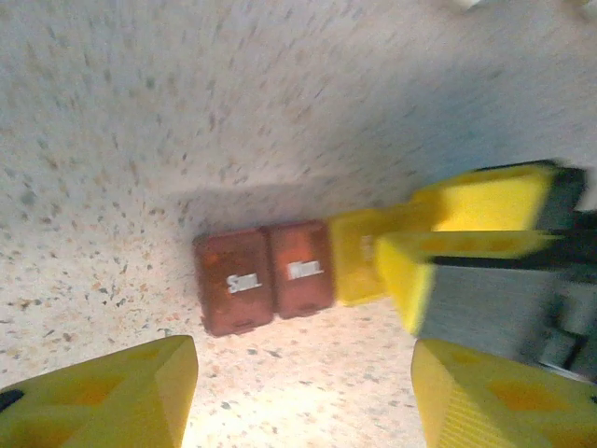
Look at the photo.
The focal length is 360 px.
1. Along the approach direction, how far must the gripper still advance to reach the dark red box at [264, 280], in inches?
2.0 inches
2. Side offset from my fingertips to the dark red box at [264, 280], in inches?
Left: 0.6 inches
